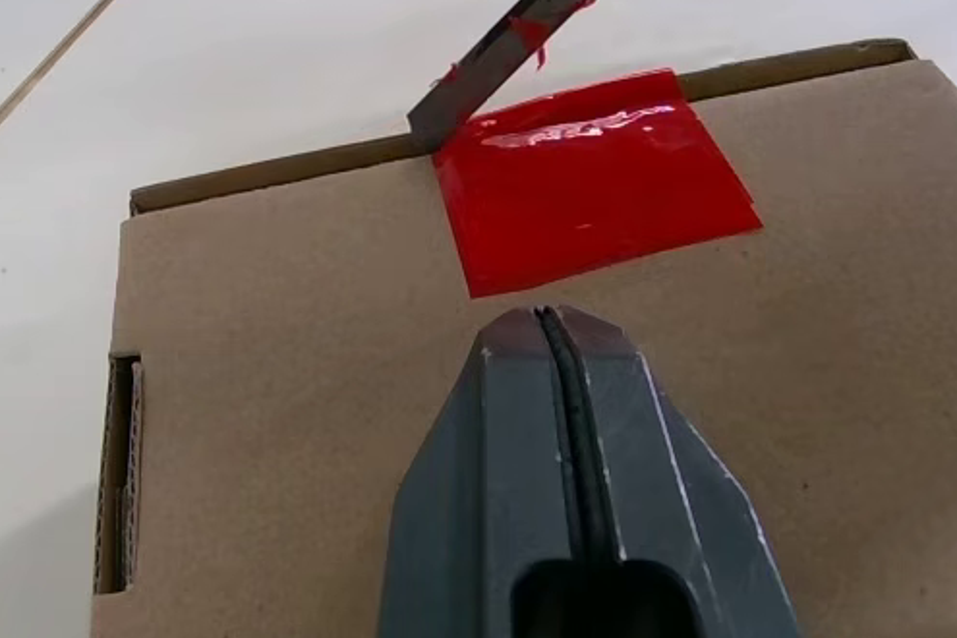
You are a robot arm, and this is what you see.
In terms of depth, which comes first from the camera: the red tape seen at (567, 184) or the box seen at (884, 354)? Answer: box
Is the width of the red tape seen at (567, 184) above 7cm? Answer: No
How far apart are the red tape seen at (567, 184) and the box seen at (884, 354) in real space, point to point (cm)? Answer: 5.3
